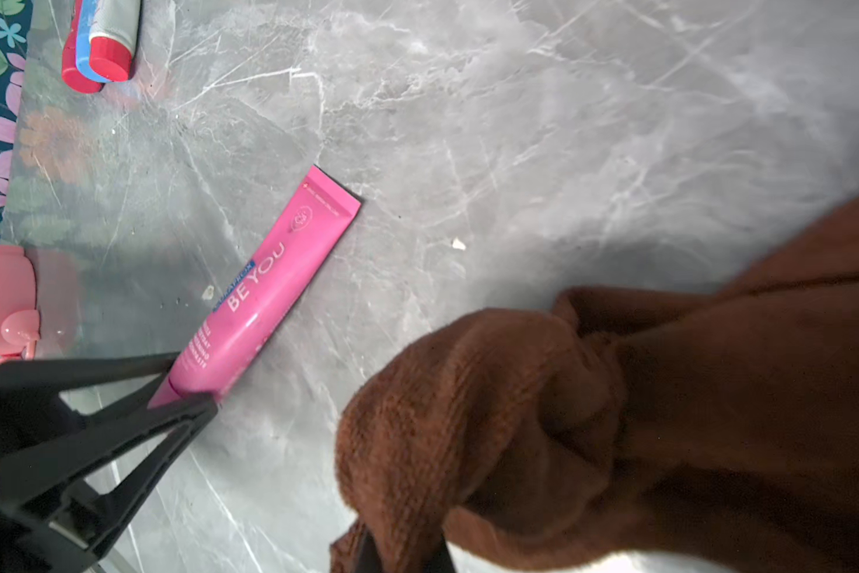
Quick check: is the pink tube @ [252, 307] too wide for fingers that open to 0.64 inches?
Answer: Yes
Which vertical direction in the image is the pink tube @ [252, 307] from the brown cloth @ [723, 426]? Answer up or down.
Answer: Up
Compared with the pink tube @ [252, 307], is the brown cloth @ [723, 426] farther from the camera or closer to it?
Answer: Closer
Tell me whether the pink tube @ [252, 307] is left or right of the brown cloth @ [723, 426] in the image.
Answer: Left
